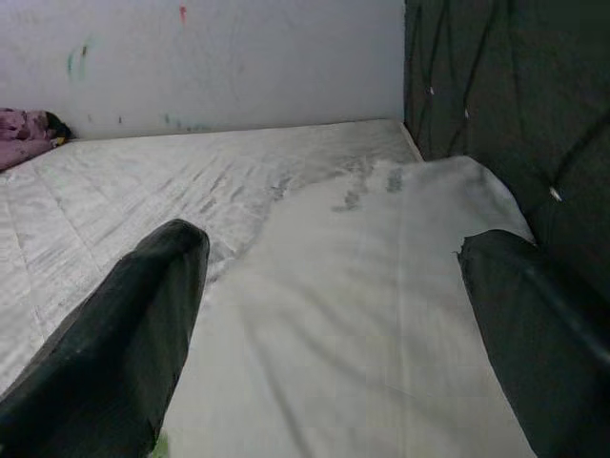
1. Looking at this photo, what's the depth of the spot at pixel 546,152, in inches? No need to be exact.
Maybe 14 in.
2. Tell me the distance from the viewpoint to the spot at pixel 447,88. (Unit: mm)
The spot at pixel 447,88 sits about 723 mm away.
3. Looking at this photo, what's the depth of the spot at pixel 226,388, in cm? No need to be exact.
Around 23 cm.
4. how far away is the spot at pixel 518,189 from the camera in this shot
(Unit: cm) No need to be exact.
I'd estimate 43 cm.
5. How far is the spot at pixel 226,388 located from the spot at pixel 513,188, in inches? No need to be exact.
About 15 in apart.
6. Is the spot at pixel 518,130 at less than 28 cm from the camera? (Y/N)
N
